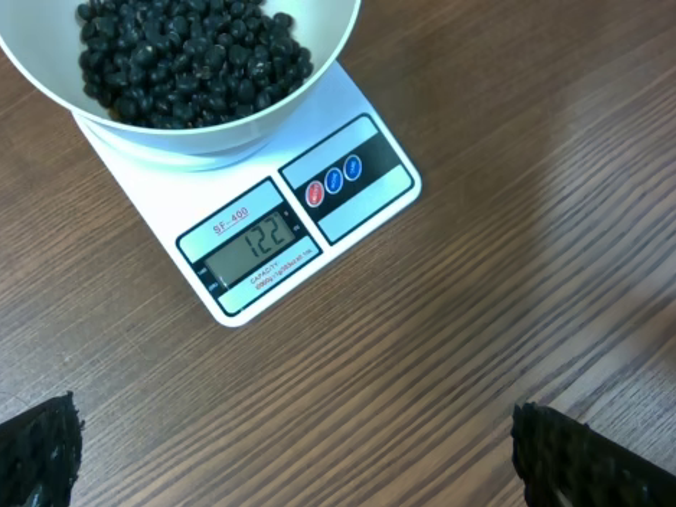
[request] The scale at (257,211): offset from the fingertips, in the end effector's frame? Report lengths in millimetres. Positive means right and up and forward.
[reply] (-30, -22, 187)
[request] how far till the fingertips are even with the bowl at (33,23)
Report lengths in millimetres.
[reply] 174
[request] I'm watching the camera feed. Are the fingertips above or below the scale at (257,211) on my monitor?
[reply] below
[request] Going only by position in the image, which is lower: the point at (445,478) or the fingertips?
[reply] the point at (445,478)
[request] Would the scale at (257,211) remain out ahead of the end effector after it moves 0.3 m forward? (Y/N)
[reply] N
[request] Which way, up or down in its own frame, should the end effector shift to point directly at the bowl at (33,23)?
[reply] up
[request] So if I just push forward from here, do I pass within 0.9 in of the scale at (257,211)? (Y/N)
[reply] N
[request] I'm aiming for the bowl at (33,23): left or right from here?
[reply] left
